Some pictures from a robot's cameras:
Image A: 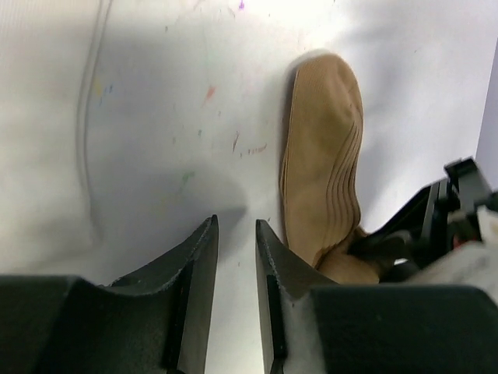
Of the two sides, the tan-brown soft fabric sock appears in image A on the right.
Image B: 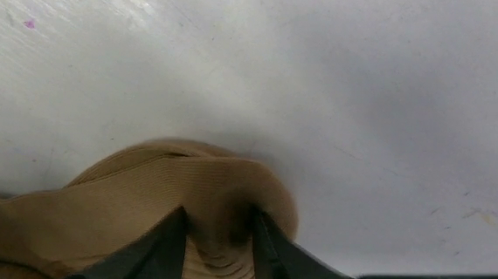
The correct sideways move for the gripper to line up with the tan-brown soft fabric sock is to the left.
